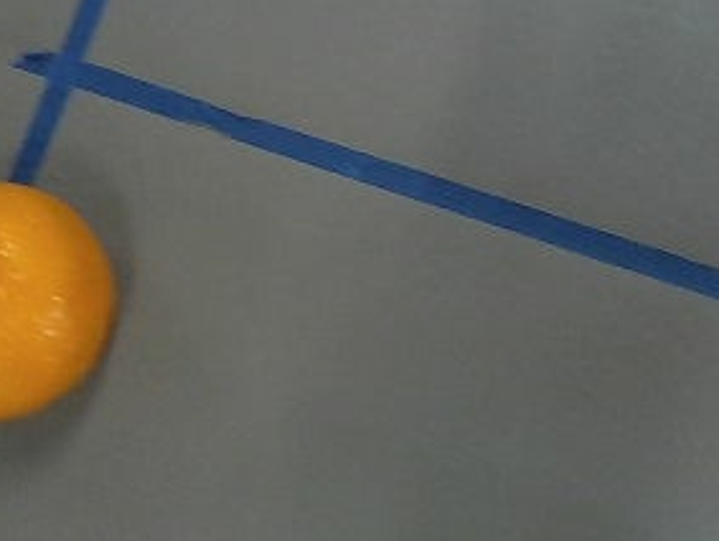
Let me know the depth of point (656, 397). (in cm)
38.1
How far from the camera would you say point (295, 326) is, in cm?
40.9
Need depth of point (671, 214) from the camera. (in cm)
38.6
Estimate the camera's range to point (603, 267). (in cm)
39.0
So how far is point (59, 158) from point (656, 397), in cm?
22.6
distance from point (430, 466) to point (295, 326), in cm?
6.6
For this image, determine the depth of point (49, 95). (in cm)
43.6
What's the spatial distance between point (49, 95) and point (671, 214), in cm?
22.5
